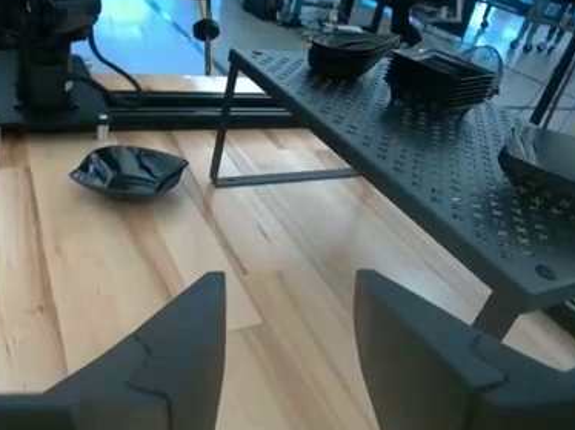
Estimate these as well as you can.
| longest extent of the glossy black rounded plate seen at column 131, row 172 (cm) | 10 |
